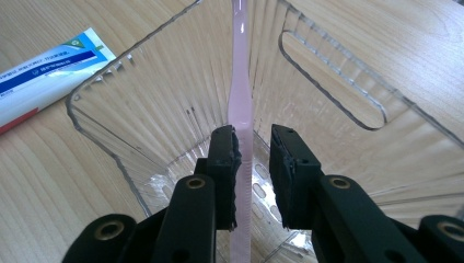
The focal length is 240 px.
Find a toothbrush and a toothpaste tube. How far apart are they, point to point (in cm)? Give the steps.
Toothbrush: pixel (241, 103), depth ≈ 9.3 cm
Toothpaste tube: pixel (37, 82), depth ≈ 19.4 cm
Difference in the image plane ≈ 16.6 cm
Depth difference = 19.4 − 9.3 = 10.1 cm
Distance = √(difference in the image plane² + depth difference²) = √(16.6² + 10.1²) = 19.4 cm
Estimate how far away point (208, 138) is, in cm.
19.0
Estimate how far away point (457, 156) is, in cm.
18.1
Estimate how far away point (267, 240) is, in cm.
16.1
